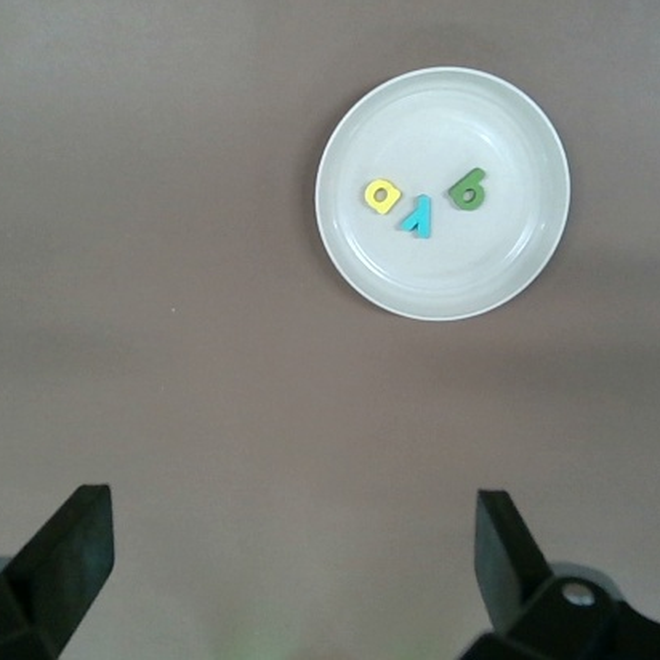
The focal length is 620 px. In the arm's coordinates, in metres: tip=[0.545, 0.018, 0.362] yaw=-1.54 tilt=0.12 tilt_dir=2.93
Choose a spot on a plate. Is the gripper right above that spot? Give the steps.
Plate: pixel (438, 124)
Going straight down, the gripper lands at: (334, 255)
Offset right in the image ≈ 0.081 m
Offset up in the image ≈ 0.103 m
Image right, in the arm's axes = (cos(yaw), sin(yaw)) = (cos(-1.54), sin(-1.54)) = (0.031, -1.000)
Image up, in the arm's axes = (-sin(yaw), cos(yaw)) = (1.000, 0.031)
Move = offset right · image right + offset up · image up = 0.081 · (0.031, -1.000) + 0.103 · (1.000, 0.031) = (0.106, -0.078) m
Target = tip + move = (0.545, 0.018) + (0.106, -0.078) = (0.651, -0.060) m
Distance to move = √(0.106² + (-0.078)²) = 0.132 m
Lined up (within 0.02 m)? 0.132 ≥ 0.02, so no
